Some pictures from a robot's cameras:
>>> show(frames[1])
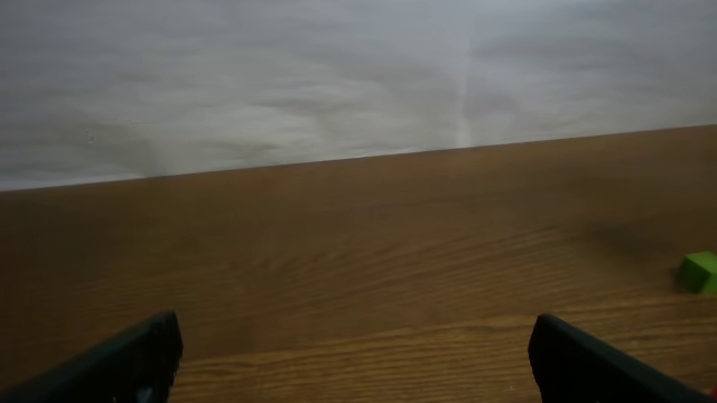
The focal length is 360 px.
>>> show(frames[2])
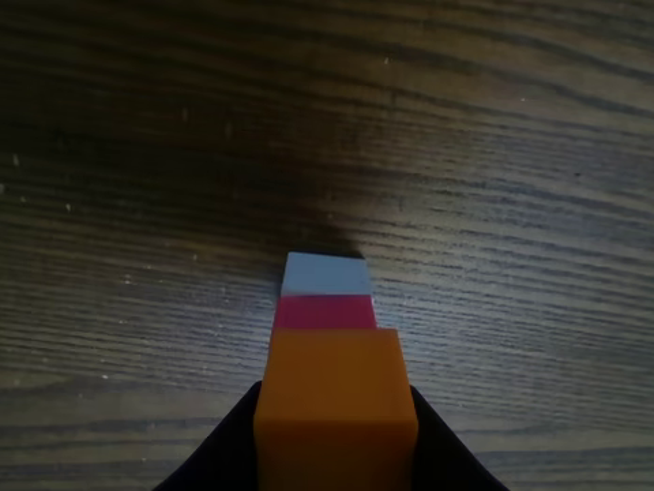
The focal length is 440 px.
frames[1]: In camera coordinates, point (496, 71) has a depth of 0.602 m.
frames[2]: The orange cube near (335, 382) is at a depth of 0.081 m.
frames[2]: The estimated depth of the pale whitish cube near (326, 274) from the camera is 0.131 m.
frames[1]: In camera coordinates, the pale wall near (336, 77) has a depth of 0.582 m.
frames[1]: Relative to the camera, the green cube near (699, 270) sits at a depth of 0.327 m.
